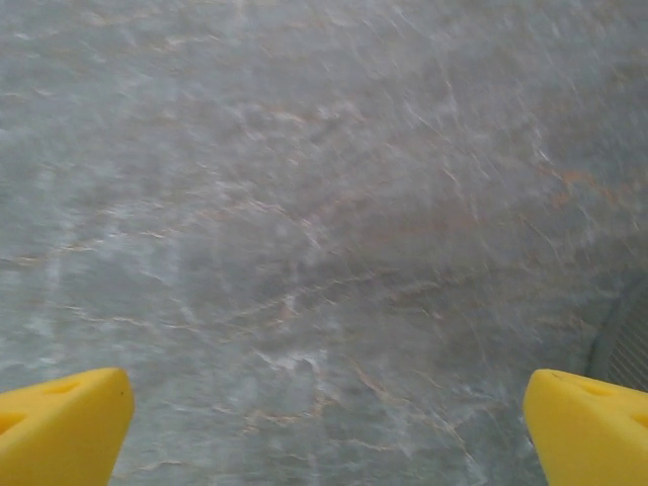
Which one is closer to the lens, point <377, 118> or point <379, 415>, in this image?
Point <379, 415>.
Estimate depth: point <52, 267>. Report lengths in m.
About 0.222 m.
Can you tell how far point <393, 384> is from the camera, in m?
About 0.188 m.
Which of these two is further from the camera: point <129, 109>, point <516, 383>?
Point <129, 109>.
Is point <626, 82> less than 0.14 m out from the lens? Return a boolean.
False
